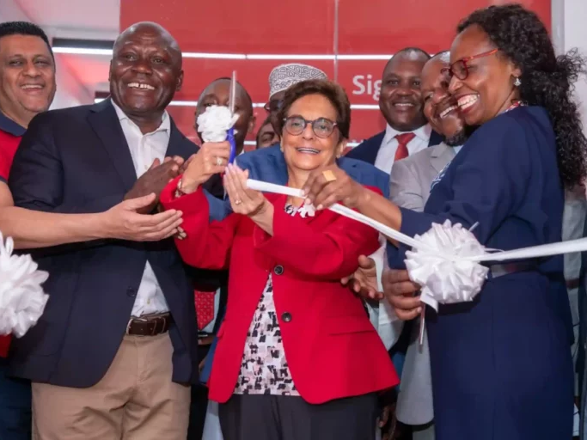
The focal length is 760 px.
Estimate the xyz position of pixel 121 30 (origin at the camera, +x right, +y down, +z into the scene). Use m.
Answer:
(-1.27, -1.40, 5.61)

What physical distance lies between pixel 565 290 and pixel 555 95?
0.68m

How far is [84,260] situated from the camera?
3058 mm

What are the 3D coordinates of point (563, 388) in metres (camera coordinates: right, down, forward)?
(0.86, 0.54, 2.40)

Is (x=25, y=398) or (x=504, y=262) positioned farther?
(x=25, y=398)

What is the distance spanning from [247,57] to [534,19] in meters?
3.35

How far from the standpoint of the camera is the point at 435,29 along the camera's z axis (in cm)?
561

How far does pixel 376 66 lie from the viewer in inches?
224

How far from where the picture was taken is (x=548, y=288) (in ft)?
8.15

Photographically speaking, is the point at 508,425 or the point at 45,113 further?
the point at 45,113

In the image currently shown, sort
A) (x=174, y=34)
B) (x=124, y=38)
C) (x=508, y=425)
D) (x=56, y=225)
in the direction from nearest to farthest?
(x=508, y=425) < (x=56, y=225) < (x=124, y=38) < (x=174, y=34)

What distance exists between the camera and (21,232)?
2.86m

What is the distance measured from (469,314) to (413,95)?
238cm

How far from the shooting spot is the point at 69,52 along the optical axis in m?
7.17

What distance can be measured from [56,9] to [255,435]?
204 inches

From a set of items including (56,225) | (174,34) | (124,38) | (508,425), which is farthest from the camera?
(174,34)

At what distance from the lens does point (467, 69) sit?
2.59 meters

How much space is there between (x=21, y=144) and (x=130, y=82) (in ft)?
1.79

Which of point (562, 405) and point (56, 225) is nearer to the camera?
point (562, 405)

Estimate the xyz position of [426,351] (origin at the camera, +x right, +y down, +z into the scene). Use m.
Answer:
(0.53, 0.52, 3.02)

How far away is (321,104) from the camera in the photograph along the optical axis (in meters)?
3.07

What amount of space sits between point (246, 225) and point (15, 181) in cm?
95

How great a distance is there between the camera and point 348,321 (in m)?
2.82
